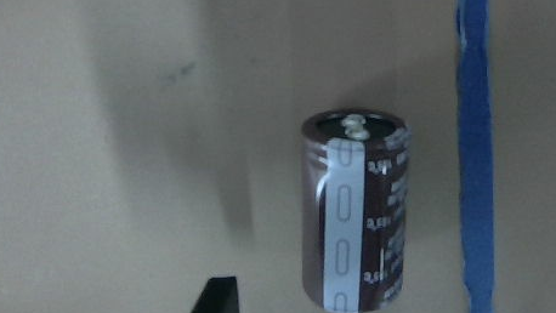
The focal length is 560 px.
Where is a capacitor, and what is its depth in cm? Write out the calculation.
Position in the image: (355, 158)
Endpoints: (304, 212), (404, 212)
Span in the image = 404 - 304 = 100 px
Actual span ≈ 2.7 cm
Distance from the camera = focal length × actual span / span in the image = 560 × 2.7 / 100 = 15.1 cm
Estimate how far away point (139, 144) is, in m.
0.166
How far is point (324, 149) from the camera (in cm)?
14.3
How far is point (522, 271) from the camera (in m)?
0.189
